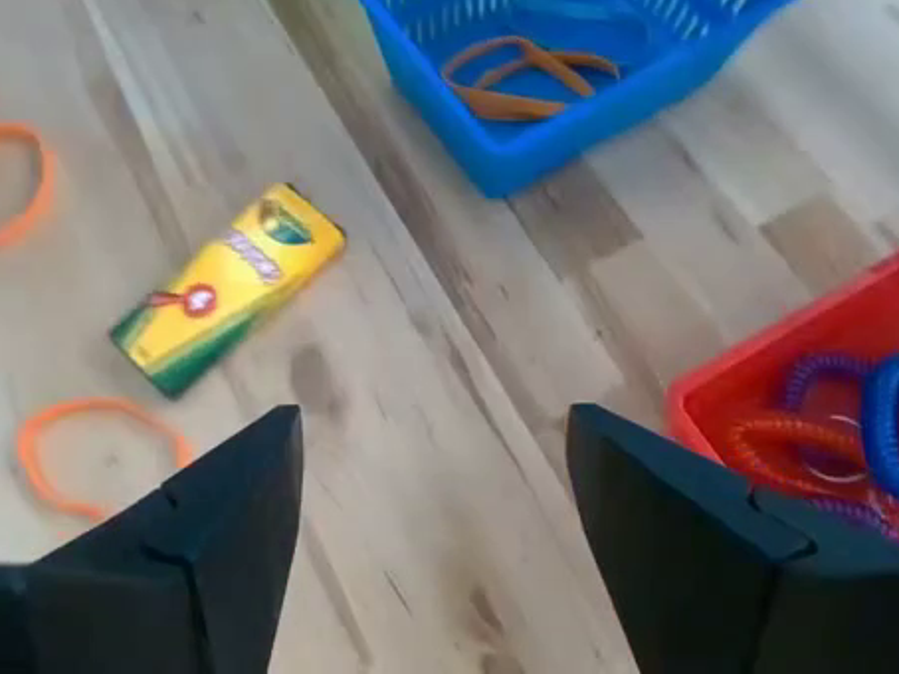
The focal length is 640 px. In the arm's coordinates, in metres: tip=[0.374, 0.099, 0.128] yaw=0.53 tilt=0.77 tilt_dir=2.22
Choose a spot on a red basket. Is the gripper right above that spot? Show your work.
Red basket: at (848, 427)
Going straight down, the gripper lands at: (459, 514)
Error right in the image ≈ 0.144 m
Error up in the image ≈ 0.029 m
Image right, in the arm's axes = (cos(yaw), sin(yaw)) = (cos(0.53), sin(0.53)) = (0.863, 0.506)
Image up, in the arm's axes = (-sin(yaw), cos(yaw)) = (-0.506, 0.863)
Move = error right × image right + error up × image up = 0.144 × (0.863, 0.506) + 0.029 × (-0.506, 0.863) = (0.110, 0.098) m
Goal = tip + move = (0.374, 0.099) + (0.110, 0.098) = (0.484, 0.197) m
Length of the move = √(0.110² + 0.098²) = 0.147 m
Lined up (within 0.02 m)? 0.147 ≥ 0.02, so no
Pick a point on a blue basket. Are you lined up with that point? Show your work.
Blue basket: at (573, 52)
Going straight down, the gripper lands at: (459, 514)
Error right in the image ≈ 0.063 m
Error up in the image ≈ 0.208 m
Image right, in the arm's axes = (cos(yaw), sin(yaw)) = (cos(0.53), sin(0.53)) = (0.863, 0.506)
Image up, in the arm's axes = (-sin(yaw), cos(yaw)) = (-0.506, 0.863)
Move = error right × image right + error up × image up = 0.063 × (0.863, 0.506) + 0.208 × (-0.506, 0.863) = (-0.051, 0.211) m
Goal = tip + move = (0.374, 0.099) + (-0.051, 0.211) = (0.323, 0.310) m
Length of the move = √((-0.051)² + 0.211²) = 0.217 m
Lined up (within 0.02 m)? 0.217 ≥ 0.02, so no
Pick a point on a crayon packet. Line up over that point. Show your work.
Crayon packet: at (226, 284)
Going straight down, the gripper lands at: (459, 514)
Error right in the image ≈ -0.090 m
Error up in the image ≈ 0.090 m
Image right, in the arm's axes = (cos(yaw), sin(yaw)) = (cos(0.53), sin(0.53)) = (0.863, 0.506)
Image up, in the arm's axes = (-sin(yaw), cos(yaw)) = (-0.506, 0.863)
Move = error right × image right + error up × image up = -0.090 × (0.863, 0.506) + 0.090 × (-0.506, 0.863) = (-0.123, 0.032) m
Goal = tip + move = (0.374, 0.099) + (-0.123, 0.032) = (0.251, 0.131) m
Length of the move = √((-0.123)² + 0.032²) = 0.127 m
Already lined up (within 0.02 m)? 0.127 ≥ 0.02, so no
